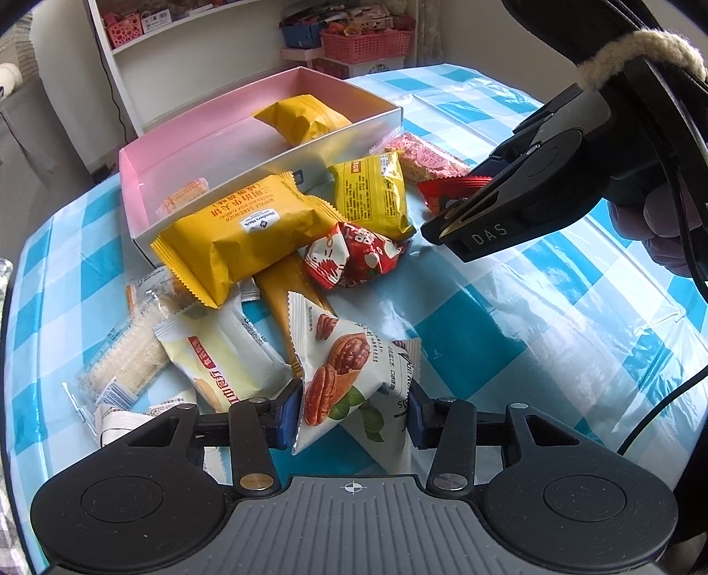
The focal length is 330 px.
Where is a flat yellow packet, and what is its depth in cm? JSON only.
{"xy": [372, 195], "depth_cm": 22.0}
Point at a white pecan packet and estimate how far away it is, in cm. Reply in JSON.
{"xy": [344, 376], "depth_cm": 12.2}
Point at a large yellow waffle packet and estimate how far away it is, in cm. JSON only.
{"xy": [239, 232], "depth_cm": 17.3}
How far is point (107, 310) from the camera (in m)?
0.211
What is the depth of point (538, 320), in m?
0.189
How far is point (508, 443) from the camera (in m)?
0.080
